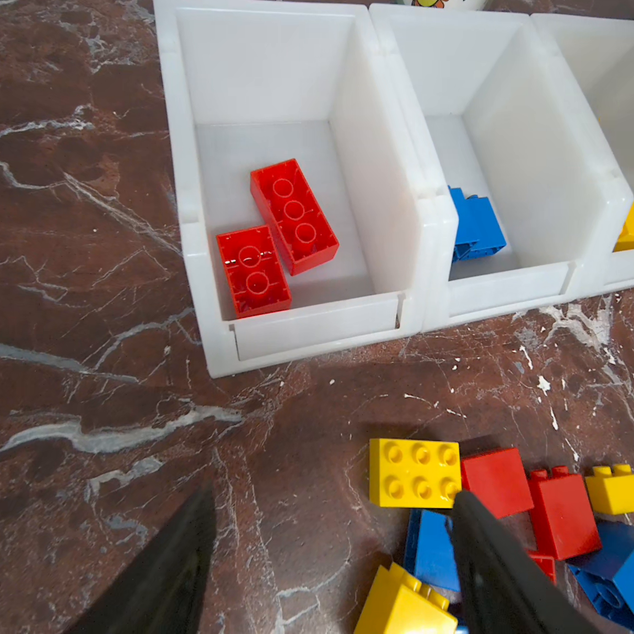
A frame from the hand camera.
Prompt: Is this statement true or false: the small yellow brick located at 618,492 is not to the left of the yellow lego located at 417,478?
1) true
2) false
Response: 1) true

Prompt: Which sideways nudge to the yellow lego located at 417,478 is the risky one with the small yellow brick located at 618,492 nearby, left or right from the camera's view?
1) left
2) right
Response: 2) right

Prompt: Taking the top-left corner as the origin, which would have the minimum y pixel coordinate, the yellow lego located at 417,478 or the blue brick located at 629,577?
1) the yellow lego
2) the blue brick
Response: 1) the yellow lego

